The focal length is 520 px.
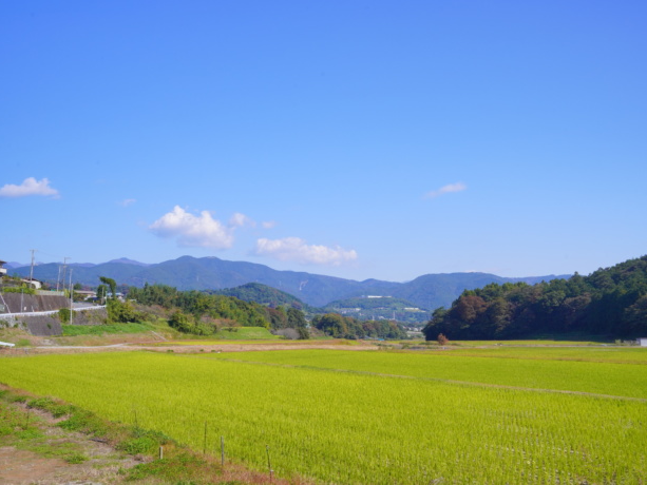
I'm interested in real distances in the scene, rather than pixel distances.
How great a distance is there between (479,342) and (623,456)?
2604 inches

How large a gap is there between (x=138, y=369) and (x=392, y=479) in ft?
80.7

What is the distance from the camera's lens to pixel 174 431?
13.6 meters

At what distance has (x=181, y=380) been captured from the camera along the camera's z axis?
25.6 metres

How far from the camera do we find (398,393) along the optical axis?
20.6 meters

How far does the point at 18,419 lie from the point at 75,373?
12.7 m

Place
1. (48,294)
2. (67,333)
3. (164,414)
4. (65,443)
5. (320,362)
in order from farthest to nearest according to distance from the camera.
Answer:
(48,294) → (67,333) → (320,362) → (164,414) → (65,443)

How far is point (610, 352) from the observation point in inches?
1819

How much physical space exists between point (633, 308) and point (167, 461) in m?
71.9

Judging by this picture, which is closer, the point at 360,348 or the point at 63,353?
the point at 63,353

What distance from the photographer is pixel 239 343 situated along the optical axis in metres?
64.9

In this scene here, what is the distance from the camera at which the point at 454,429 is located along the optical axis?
45.3ft

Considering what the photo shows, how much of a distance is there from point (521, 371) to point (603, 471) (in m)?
21.2

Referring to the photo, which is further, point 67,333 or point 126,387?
point 67,333

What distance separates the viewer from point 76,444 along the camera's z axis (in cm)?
1282

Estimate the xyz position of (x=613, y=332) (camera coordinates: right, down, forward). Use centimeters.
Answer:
(4119, 1282, 7350)

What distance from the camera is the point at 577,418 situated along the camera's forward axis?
15333mm

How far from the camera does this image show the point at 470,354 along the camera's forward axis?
4738 centimetres

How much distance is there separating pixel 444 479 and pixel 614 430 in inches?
265

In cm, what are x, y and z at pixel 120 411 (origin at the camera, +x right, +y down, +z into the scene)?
(-630, 528, 1645)

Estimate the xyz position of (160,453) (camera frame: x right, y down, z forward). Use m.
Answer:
(-3.35, 4.36, 10.88)

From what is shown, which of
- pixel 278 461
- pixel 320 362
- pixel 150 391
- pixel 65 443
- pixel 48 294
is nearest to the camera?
pixel 278 461

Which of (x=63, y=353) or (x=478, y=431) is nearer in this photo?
(x=478, y=431)
